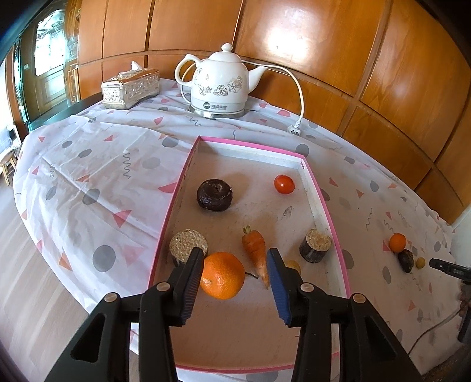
Would the tomato go between two walls 1.9 centimetres apart? Yes or no? -> No
Which sits further from the lens, the orange at [223, 276] or the tomato? -> tomato
Estimate the dark fruit at [215, 192]'s real width, not how big it looks in the image. (Unit: centimetres) Just the number. -> 4.1
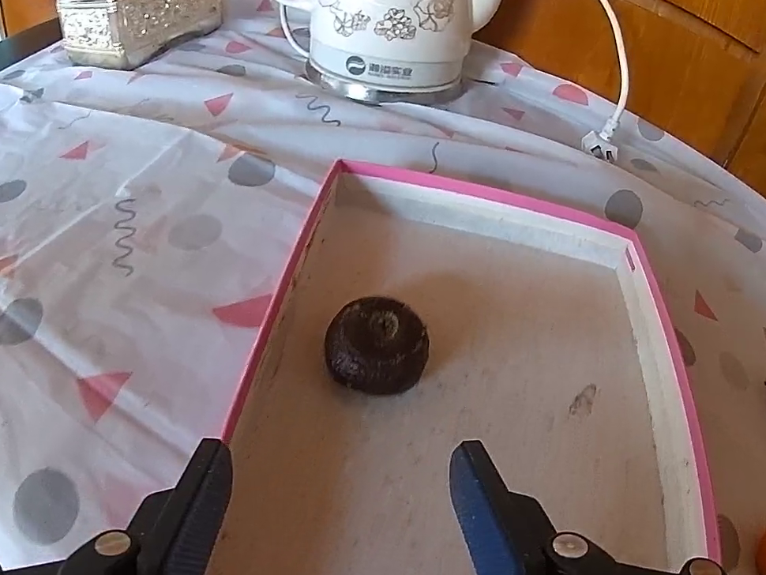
Would the dark brown round fruit at [375, 339] go between two walls 8 centimetres apart? Yes or no? -> Yes
Which sits further from the lens, the white ceramic kettle or the patterned cloth? -> white ceramic kettle
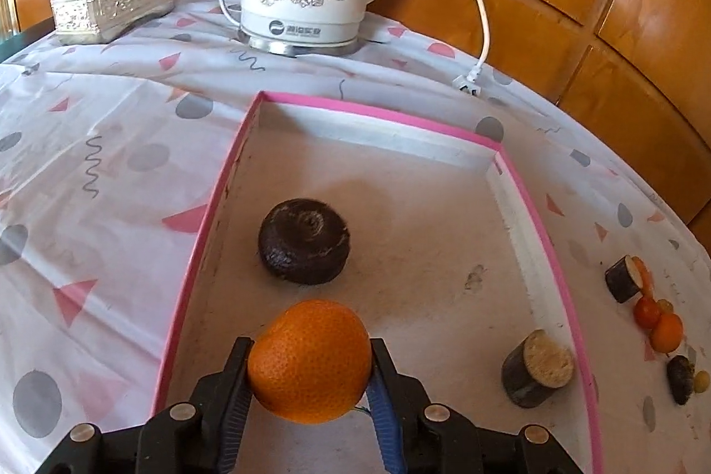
Would the dark round fruit at [303, 237] go between two walls 2 centimetres apart? Yes or no? -> No
Which sits further from the lens, the silver tissue box or the dark round fruit at [303, 237]? -> silver tissue box
